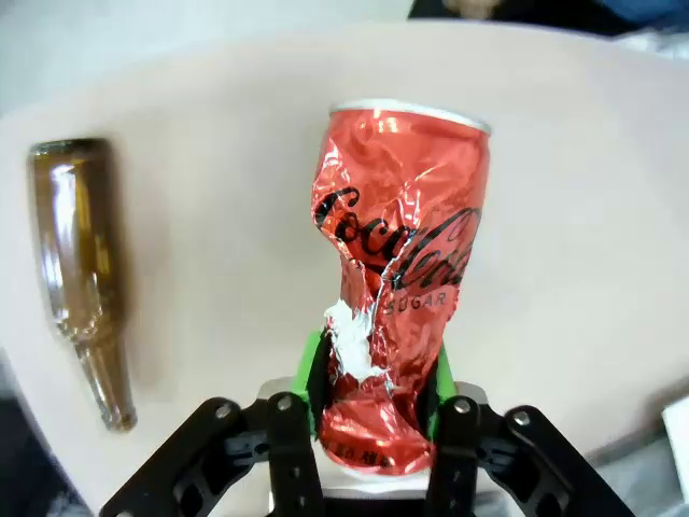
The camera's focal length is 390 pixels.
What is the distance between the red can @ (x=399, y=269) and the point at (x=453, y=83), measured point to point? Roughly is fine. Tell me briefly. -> I'd say 14 cm.
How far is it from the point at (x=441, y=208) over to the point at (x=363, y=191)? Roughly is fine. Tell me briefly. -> About 2 cm.
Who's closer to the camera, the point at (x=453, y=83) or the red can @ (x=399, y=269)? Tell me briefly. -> The red can @ (x=399, y=269) is the nearer one.
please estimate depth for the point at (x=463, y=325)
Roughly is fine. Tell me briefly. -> Roughly 24 cm from the viewpoint.
